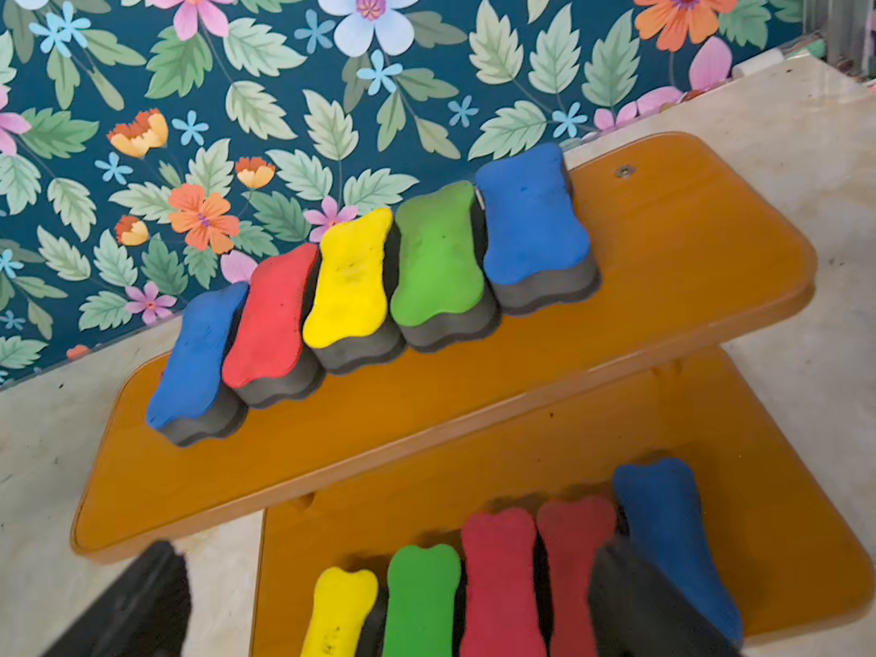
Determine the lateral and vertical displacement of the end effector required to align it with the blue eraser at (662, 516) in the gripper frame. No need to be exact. right: 127 mm / down: 114 mm
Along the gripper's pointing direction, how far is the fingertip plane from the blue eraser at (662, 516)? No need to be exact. roughly 105 mm
